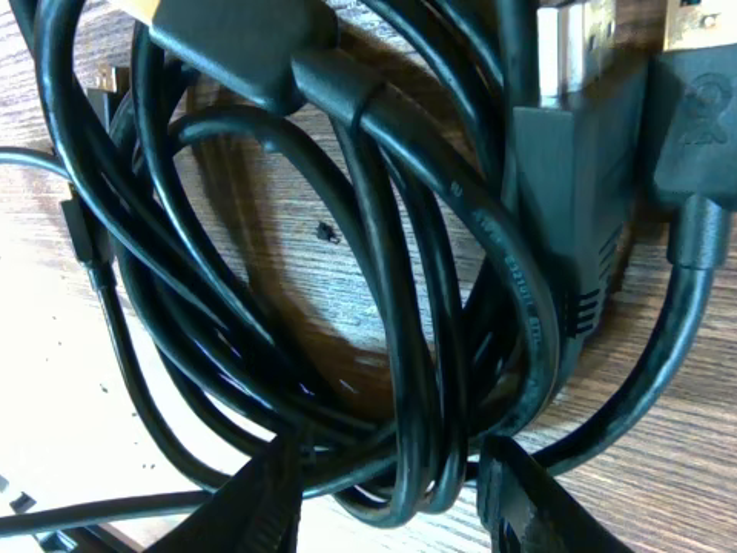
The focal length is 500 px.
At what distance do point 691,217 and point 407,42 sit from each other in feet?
0.18

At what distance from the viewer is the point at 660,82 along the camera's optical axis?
0.196 feet

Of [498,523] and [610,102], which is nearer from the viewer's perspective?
[610,102]

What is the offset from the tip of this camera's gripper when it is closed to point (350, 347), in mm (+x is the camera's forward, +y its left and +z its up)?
(37, 10, 16)

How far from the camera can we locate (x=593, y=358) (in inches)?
3.64

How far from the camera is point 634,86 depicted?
0.06 metres

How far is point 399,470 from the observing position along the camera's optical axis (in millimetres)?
95

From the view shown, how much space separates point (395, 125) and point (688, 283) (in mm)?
46

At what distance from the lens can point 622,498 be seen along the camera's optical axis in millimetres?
104

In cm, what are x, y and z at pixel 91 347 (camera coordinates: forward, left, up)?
(24.4, 13.2, -3.4)

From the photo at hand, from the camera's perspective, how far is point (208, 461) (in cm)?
22.9

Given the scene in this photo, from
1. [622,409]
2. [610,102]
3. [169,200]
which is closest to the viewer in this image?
[610,102]

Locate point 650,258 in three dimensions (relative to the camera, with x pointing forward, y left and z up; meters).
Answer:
(0.078, -0.046, 0.003)

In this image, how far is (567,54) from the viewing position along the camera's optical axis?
0.182ft

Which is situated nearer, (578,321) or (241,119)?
(578,321)

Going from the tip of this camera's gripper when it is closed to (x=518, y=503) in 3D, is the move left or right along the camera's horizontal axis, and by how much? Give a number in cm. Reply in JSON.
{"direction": "right", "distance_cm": 1.7}

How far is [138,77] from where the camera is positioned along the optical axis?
10.3cm

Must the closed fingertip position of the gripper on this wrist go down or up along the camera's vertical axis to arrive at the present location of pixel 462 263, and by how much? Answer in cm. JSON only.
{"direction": "up", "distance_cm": 3.7}

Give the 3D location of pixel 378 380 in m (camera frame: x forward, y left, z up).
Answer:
(0.131, -0.003, -0.027)

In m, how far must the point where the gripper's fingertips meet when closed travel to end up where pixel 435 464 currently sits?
0.008

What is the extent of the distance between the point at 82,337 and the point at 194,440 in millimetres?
75

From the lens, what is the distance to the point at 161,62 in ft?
0.34

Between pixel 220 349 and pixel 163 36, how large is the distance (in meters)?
0.08

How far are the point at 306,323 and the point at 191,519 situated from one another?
0.253 feet

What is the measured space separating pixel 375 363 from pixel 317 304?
0.02 metres

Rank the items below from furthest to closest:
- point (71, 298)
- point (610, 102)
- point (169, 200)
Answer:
1. point (71, 298)
2. point (169, 200)
3. point (610, 102)
